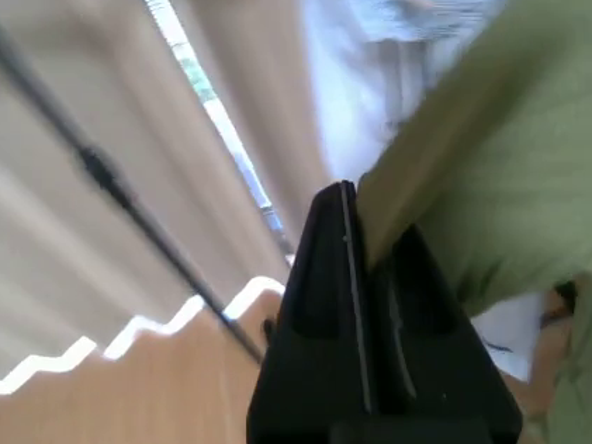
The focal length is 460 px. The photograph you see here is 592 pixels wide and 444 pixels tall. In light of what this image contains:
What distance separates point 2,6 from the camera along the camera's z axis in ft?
1.918

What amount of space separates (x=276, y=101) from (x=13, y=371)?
110.1cm

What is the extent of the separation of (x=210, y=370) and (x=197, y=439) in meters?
0.164

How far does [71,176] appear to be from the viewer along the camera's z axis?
810 mm

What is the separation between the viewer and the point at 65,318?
1145 mm

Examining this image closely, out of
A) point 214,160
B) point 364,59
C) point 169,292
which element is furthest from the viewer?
point 169,292

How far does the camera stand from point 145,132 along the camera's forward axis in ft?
2.511

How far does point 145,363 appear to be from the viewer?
4.146 ft

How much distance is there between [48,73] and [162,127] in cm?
17.4

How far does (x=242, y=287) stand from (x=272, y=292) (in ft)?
0.313

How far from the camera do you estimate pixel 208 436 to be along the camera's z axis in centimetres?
111.0

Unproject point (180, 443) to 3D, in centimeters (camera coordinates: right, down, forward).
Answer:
(-27.7, 53.7, 112.2)

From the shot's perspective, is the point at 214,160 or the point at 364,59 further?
the point at 214,160

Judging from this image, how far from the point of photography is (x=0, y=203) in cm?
83.3

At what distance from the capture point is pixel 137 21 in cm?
62.4

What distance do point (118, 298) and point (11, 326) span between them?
0.873ft

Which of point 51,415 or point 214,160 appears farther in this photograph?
point 51,415

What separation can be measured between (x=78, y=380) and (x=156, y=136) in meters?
0.862

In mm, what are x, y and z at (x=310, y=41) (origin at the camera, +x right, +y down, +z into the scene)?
(23, -278, 694)

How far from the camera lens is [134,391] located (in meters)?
1.226

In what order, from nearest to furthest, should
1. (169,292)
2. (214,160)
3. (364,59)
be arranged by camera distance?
1. (364,59)
2. (214,160)
3. (169,292)

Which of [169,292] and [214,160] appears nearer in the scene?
[214,160]

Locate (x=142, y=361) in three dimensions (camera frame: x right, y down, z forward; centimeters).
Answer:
(-41.5, 38.1, 126.9)
